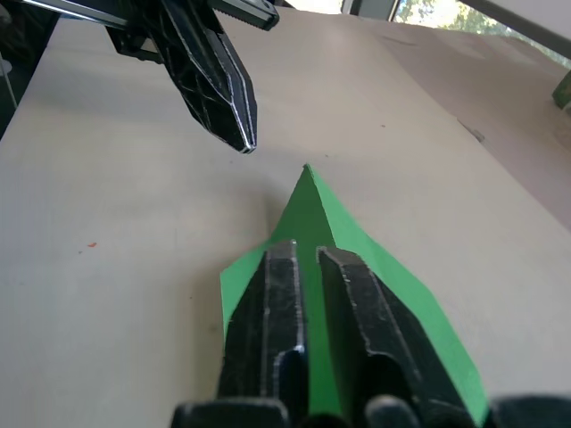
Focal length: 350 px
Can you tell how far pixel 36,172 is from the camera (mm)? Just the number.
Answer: 194
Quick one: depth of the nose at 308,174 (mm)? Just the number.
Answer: 165
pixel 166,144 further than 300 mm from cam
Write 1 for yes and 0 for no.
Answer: 0
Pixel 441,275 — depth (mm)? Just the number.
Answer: 190
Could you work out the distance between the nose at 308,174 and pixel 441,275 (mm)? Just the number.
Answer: 94
